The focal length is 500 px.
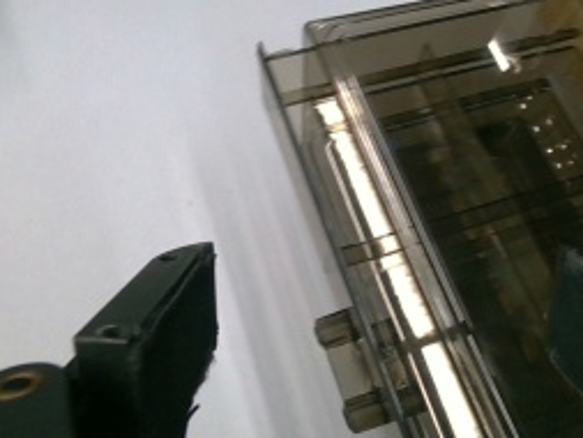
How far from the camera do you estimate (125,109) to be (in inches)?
11.62

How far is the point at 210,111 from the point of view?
292mm

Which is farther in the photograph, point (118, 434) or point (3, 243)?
point (3, 243)

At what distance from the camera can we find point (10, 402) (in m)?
0.062

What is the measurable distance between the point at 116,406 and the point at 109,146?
23.8 cm

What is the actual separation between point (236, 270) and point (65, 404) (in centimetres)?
18.7

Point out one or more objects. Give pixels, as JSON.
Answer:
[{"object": "small drawer handle", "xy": [365, 372]}]

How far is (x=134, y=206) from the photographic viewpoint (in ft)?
0.876

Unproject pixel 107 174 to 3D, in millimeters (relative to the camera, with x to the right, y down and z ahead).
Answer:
(-97, -24, 276)

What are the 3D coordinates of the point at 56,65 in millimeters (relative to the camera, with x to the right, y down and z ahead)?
(-137, -90, 310)

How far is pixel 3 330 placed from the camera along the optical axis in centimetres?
24.1

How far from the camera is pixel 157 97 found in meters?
0.298

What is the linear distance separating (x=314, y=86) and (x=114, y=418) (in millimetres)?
141

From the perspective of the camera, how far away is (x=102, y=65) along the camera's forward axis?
310 millimetres

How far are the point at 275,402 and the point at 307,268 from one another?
65 millimetres

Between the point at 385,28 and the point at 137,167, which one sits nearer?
the point at 385,28

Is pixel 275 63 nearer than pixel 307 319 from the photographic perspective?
Yes

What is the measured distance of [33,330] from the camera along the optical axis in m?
0.240
